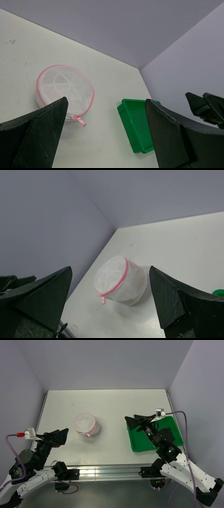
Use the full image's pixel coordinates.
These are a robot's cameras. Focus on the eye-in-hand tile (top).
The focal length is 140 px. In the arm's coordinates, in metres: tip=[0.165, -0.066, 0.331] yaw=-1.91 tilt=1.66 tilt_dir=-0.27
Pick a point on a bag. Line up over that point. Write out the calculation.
Bag: at (64, 89)
Going straight down, the gripper lands at: (21, 167)
Offset right in the picture ≈ 0.000 m
Offset up in the picture ≈ 0.161 m
Picture right, in the arm's axes = (cos(yaw), sin(yaw)) = (cos(-1.91), sin(-1.91)) = (-0.333, -0.943)
Picture up, in the arm's axes = (-sin(yaw), cos(yaw)) = (0.943, -0.333)
Move = offset right × picture right + offset up × picture up = 0.000 × (-0.333, -0.943) + 0.161 × (0.943, -0.333) = (0.152, -0.054) m
New position = tip + move = (0.165, -0.066) + (0.152, -0.054) = (0.317, -0.120) m
Distance to move = √(0.152² + (-0.054)²) = 0.161 m
Lined up before moving (within 0.02 m)? 0.161 ≥ 0.02, so no
